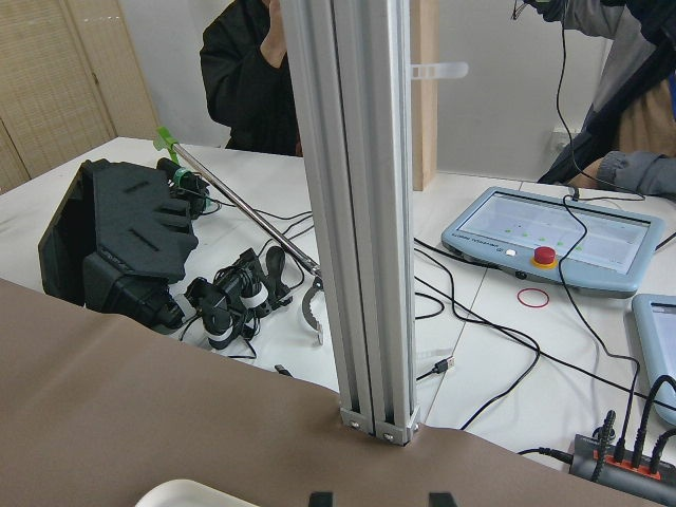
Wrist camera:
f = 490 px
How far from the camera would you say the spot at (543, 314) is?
690 mm
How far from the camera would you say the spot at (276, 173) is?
1174 mm
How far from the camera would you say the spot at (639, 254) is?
719 mm
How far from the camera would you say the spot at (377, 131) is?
270 mm
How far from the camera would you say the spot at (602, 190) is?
948 mm
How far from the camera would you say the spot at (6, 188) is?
1775 mm
